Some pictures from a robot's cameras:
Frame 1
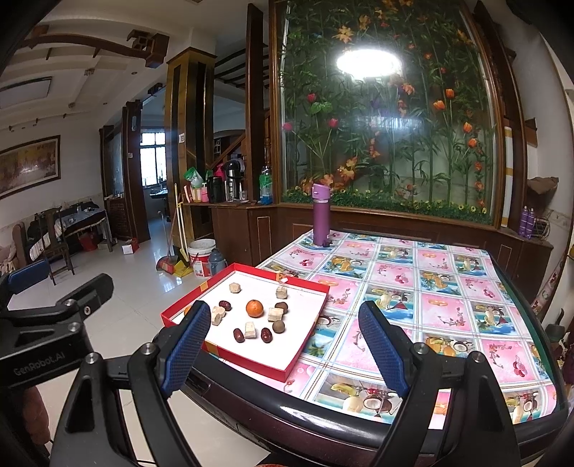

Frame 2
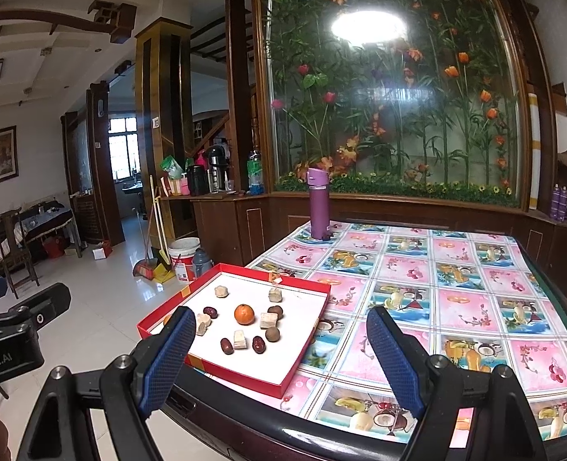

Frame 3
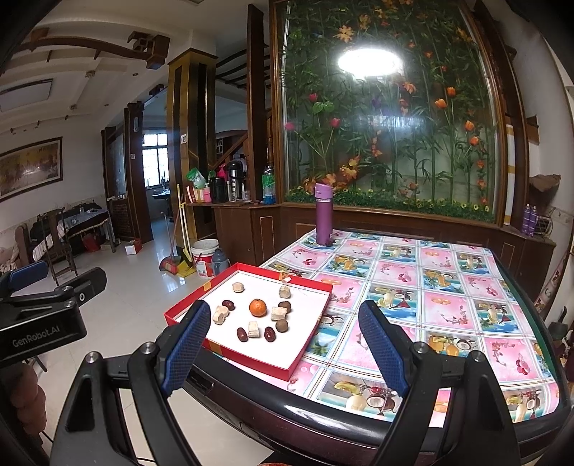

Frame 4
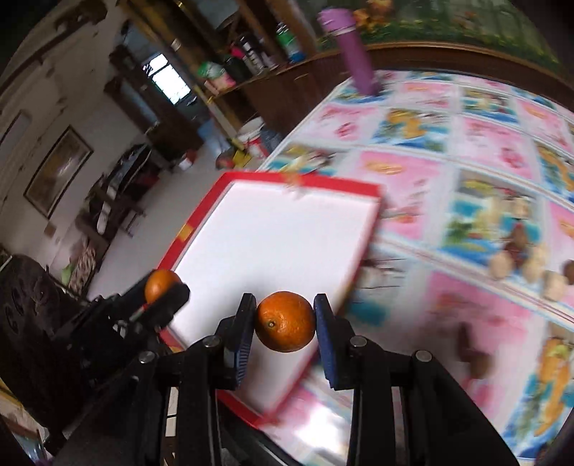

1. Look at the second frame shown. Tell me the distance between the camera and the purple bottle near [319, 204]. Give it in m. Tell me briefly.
Looks like 0.77 m.
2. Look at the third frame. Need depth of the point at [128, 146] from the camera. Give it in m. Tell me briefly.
Around 2.72 m.
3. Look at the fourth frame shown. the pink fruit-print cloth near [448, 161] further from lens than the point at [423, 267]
yes
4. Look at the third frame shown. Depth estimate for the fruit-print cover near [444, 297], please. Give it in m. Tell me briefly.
0.42 m or so.
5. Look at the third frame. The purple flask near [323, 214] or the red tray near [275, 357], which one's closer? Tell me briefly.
The nearer one is the red tray.
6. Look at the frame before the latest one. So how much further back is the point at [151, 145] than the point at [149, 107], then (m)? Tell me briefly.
The point at [151, 145] sits 1.50 m further back.
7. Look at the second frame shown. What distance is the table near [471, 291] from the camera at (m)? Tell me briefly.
The camera is 0.43 m from the table near [471, 291].
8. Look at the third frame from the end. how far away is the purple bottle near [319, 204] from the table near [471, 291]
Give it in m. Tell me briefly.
Roughly 0.49 m.
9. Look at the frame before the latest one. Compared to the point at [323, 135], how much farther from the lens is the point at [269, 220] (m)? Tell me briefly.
It's 0.29 m deeper.
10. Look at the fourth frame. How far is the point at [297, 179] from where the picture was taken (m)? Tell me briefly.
That's 0.27 m.
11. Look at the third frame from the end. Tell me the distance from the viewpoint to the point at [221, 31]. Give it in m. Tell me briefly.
2.66 m.
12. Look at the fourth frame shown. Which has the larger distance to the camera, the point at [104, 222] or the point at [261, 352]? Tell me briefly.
The more distant is the point at [104, 222].
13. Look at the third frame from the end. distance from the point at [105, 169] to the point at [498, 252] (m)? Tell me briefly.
I'd say 4.11 m.
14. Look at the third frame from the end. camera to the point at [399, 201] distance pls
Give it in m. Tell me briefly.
About 1.39 m from the camera.
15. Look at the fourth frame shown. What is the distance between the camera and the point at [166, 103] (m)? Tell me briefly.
I'd say 2.61 m.
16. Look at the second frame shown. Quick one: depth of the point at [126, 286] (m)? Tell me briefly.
Maybe 2.01 m.
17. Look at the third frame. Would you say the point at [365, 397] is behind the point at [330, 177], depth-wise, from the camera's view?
no
